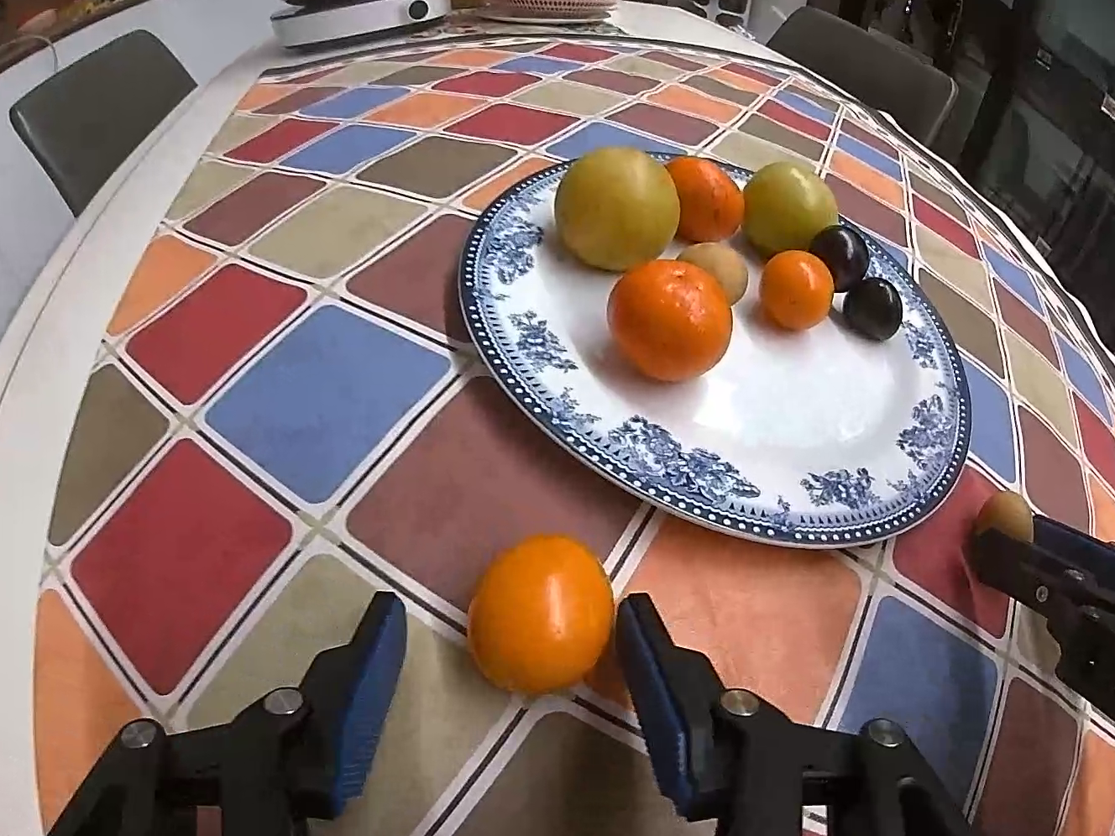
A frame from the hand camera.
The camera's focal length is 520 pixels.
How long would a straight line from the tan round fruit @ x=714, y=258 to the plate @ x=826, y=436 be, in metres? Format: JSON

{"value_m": 0.074}

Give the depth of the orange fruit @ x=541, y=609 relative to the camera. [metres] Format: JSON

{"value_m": 0.102}

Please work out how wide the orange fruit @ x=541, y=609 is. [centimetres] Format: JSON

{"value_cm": 3.2}

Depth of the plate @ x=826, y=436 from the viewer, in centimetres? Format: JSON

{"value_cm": 15.2}

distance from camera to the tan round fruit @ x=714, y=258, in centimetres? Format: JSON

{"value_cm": 16.5}

